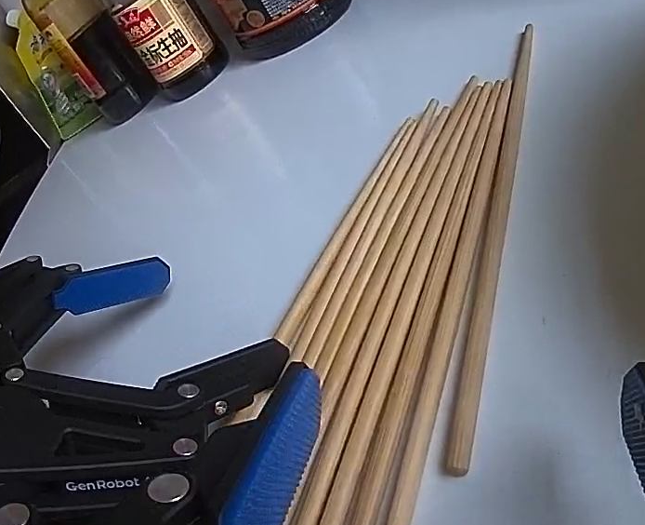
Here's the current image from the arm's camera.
Prompt: please estimate depth for the spot at (192, 491)
[A] 8.2cm [B] 3.9cm [C] 1.8cm [D] 17.3cm
Response: [A] 8.2cm

Prompt: How much is the distance from the spot at (151, 170) to the spot at (262, 514)?
[A] 18.2cm [B] 51.0cm [C] 25.7cm [D] 36.2cm
Response: [D] 36.2cm

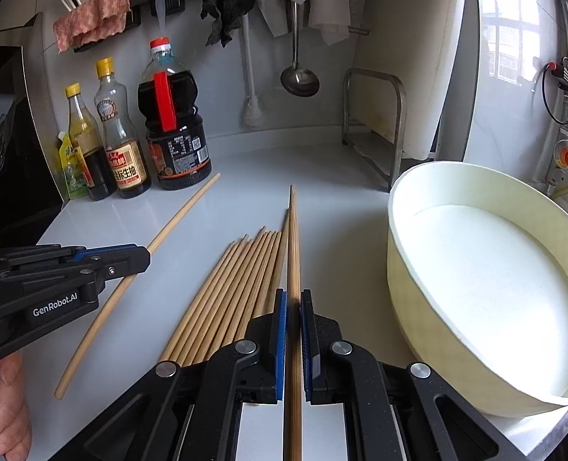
Prompt: please estimate depth for the spot at (432, 97)
[A] 22.8cm [B] 14.6cm
Response: [A] 22.8cm

Prompt: How much is the distance from the spot at (239, 33) to the spot at (193, 325)?
[A] 87.9cm [B] 48.1cm [C] 26.3cm
Response: [B] 48.1cm

